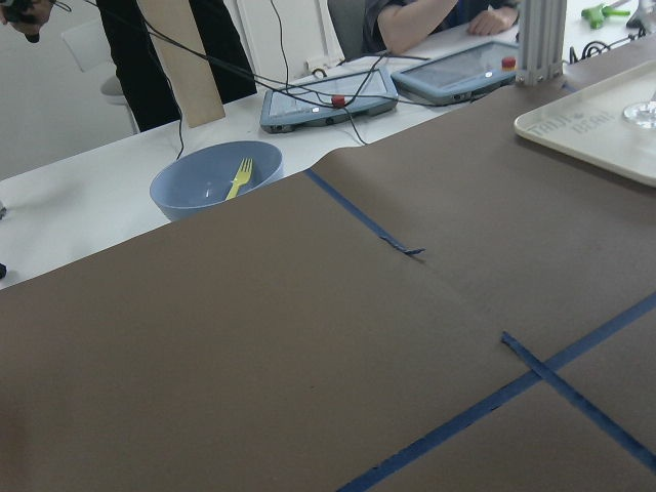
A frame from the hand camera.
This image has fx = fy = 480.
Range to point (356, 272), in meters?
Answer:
about 0.449 m
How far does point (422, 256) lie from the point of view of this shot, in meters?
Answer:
about 0.449 m
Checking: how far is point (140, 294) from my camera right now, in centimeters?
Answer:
about 48.1 cm
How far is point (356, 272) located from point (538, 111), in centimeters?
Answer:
about 35.6 cm
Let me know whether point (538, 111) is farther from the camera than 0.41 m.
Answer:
yep
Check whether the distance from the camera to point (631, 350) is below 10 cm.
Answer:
nope
